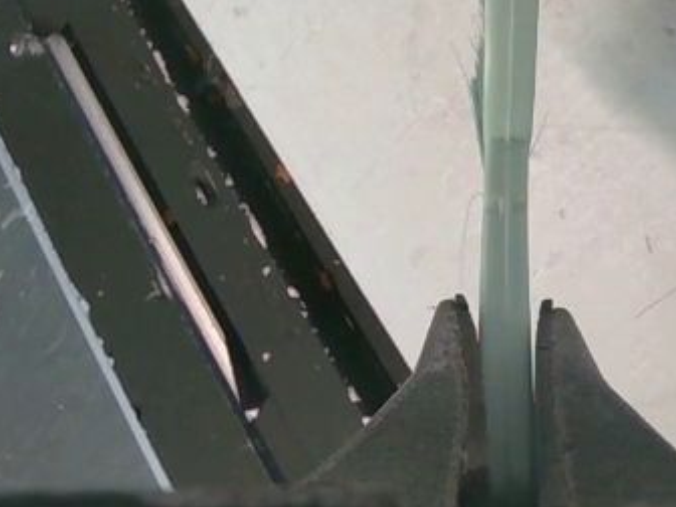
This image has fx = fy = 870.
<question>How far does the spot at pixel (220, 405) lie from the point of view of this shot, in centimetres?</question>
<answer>42.4 cm</answer>
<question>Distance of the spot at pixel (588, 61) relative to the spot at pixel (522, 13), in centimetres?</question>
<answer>16.8 cm</answer>
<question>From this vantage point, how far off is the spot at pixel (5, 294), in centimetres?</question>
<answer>52.6 cm</answer>
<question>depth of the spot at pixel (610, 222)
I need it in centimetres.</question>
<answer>30.5 cm</answer>
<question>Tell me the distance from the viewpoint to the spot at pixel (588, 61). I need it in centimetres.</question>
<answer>30.8 cm</answer>
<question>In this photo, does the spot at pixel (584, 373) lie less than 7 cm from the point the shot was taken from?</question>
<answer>nope</answer>
